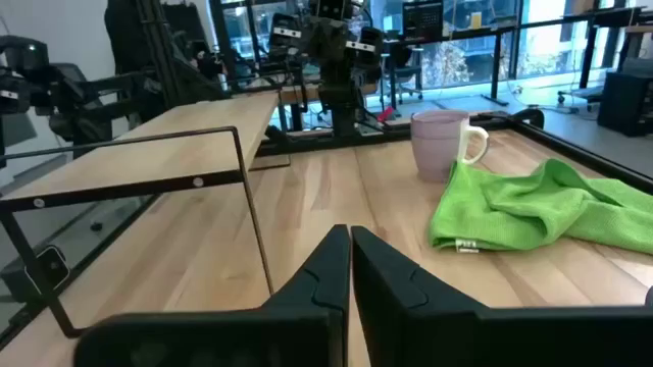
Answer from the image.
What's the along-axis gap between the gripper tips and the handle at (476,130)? Roughly 38.8 cm
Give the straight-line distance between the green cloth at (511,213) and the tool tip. Roughly 34.5 cm
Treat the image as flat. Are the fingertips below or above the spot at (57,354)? Above
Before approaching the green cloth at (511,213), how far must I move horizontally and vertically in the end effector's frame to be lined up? 20.6 cm right and 11.3 cm down
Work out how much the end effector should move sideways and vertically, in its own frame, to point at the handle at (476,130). 21.2 cm right and 4.4 cm down
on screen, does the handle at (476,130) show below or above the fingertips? Above
